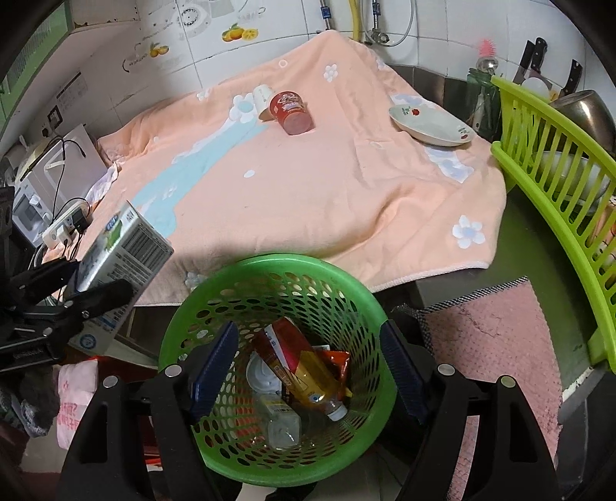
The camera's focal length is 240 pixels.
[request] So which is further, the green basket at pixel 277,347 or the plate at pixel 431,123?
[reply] The plate.
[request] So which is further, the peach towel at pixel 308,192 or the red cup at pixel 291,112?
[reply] The red cup.
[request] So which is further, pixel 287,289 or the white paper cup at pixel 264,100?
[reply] The white paper cup at pixel 264,100.
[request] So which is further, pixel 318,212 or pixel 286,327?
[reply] Pixel 286,327.
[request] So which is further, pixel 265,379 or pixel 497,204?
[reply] Pixel 265,379.
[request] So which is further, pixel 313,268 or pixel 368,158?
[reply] Pixel 368,158.
